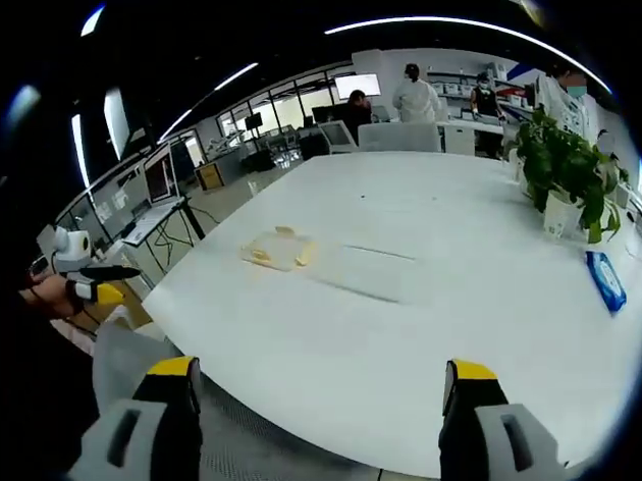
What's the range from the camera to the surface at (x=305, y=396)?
21.7 centimetres

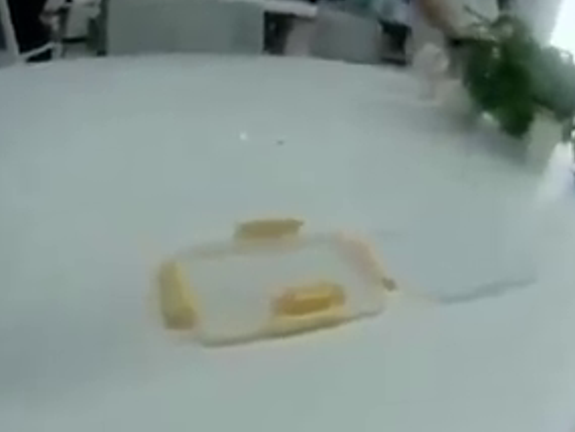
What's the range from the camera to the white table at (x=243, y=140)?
61.4 centimetres

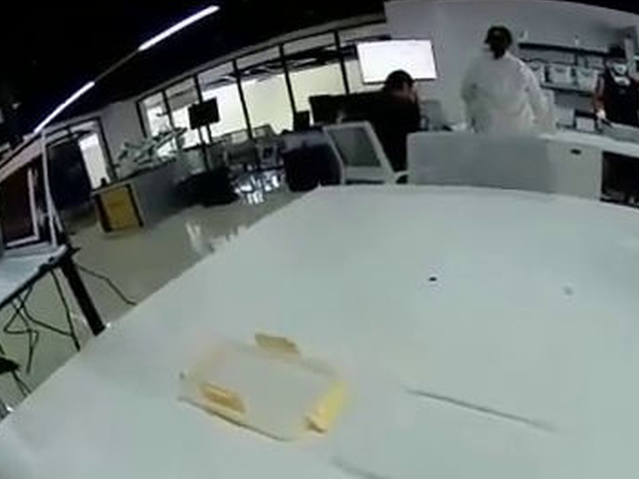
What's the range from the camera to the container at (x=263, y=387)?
38.8 centimetres

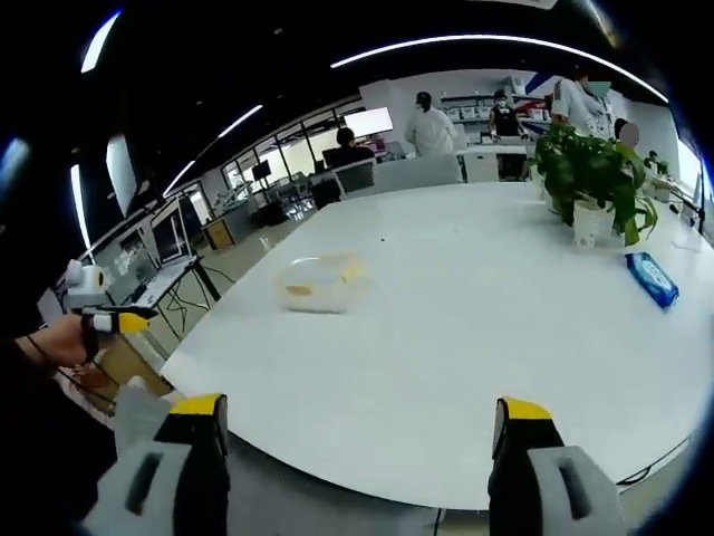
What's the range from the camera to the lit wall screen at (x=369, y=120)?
240.5 centimetres

